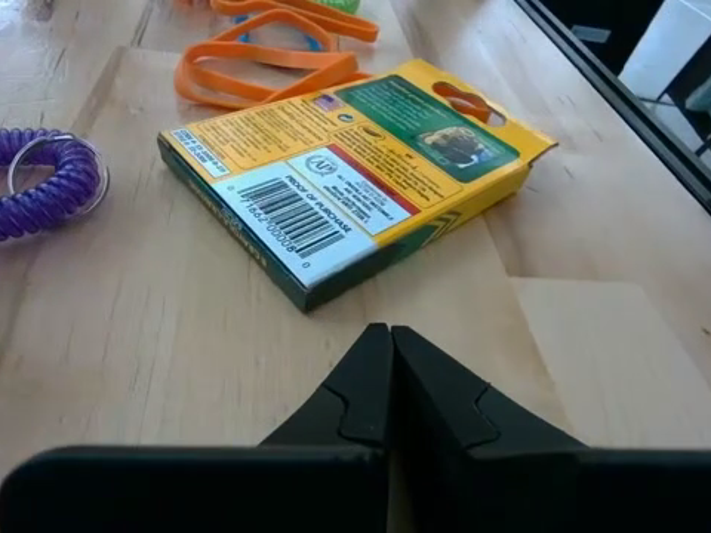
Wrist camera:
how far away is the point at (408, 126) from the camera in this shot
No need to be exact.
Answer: approximately 14 cm
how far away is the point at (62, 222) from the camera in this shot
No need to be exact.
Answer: approximately 10 cm
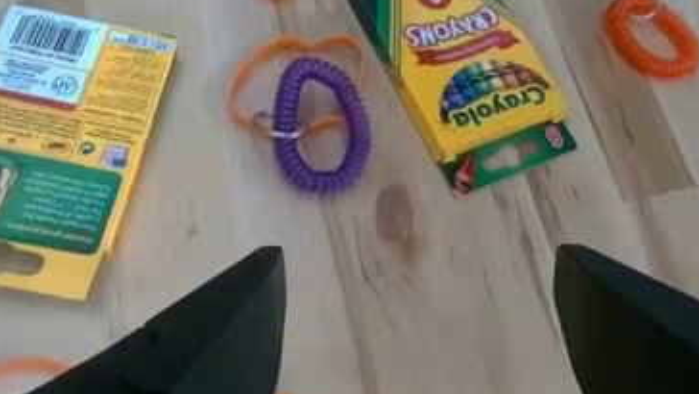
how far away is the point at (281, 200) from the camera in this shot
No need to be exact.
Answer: approximately 26 cm
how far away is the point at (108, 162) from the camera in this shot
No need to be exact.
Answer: approximately 24 cm
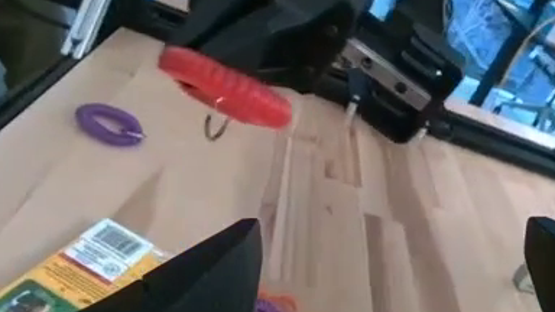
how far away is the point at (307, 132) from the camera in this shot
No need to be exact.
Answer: approximately 56 cm
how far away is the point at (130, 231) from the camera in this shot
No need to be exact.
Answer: approximately 36 cm
